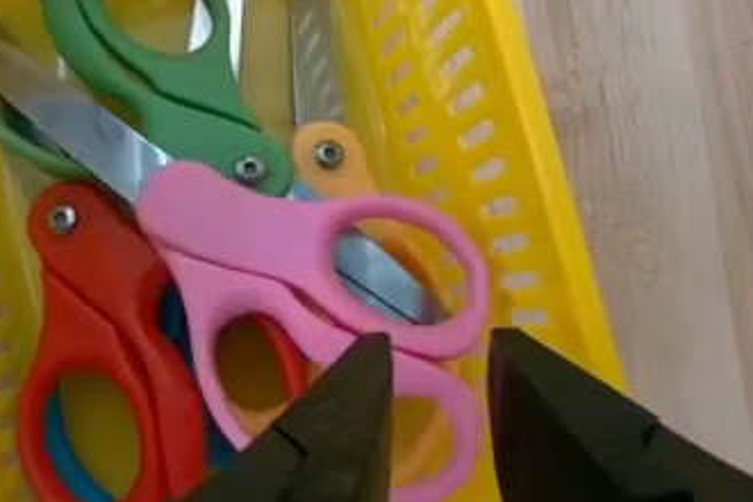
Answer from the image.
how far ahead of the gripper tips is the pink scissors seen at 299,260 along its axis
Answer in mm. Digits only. 28
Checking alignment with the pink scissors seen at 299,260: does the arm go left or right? left
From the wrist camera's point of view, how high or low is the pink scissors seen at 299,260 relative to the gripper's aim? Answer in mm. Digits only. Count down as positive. -5
